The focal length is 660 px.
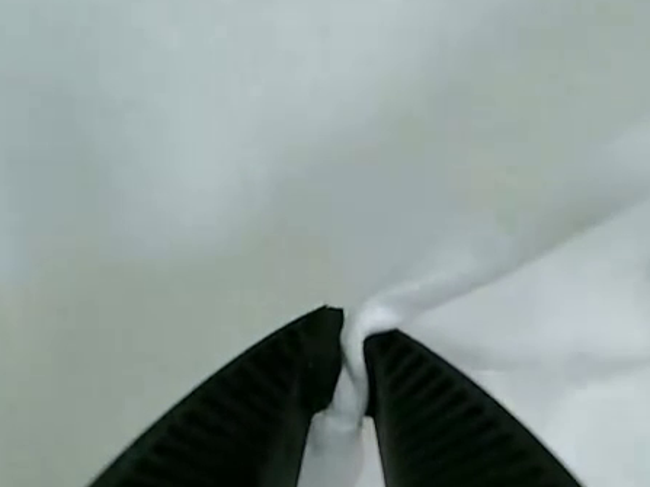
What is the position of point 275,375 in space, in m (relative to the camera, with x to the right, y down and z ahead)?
(-0.008, 0.022, 0.114)

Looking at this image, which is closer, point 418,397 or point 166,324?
point 418,397

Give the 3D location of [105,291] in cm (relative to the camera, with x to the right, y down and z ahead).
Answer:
(-7.2, 1.6, 22.2)

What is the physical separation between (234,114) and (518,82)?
0.088 meters

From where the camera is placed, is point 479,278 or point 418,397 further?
point 479,278

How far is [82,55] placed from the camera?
0.227 m

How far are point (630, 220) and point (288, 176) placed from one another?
9.9 centimetres

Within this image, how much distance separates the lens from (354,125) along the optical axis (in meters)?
0.200

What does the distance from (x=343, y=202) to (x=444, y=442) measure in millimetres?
111

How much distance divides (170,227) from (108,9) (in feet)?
0.252

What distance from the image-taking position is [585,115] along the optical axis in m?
0.181

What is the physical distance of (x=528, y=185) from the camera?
183 mm

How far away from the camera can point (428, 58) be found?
0.195 metres

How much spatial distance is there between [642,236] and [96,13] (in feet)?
0.607

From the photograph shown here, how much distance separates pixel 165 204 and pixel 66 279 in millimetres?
44

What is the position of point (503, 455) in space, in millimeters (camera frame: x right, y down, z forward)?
(25, 30, 92)

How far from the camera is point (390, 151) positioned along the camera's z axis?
7.74 inches

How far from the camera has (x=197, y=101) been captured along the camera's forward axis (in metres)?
0.214

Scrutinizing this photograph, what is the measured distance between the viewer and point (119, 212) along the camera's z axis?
221mm

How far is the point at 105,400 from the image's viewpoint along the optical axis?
0.223 meters

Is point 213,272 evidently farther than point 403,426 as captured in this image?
Yes
